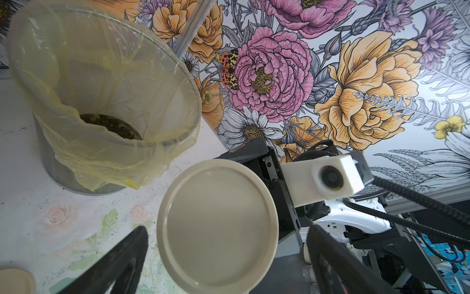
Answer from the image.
1. How much farther forward along the gripper's axis is the bin at (196,102) than the fingertips?
Around 29.6 cm forward.
2. distance gripper fingertips→the lid at (216,223)?
About 1.6 cm straight-line.
3. how far ahead of the gripper tips is the bag at (101,163) along its axis
The bag at (101,163): 10.6 cm.
4. Compute the lateral displacement of the bag at (101,163) from the center of the fingertips.
15.6 cm to the left, more or less.
5. Tell me if the tool tip is pointed at the bin at (196,102) with no more than 3 cm of miss.
Nope.
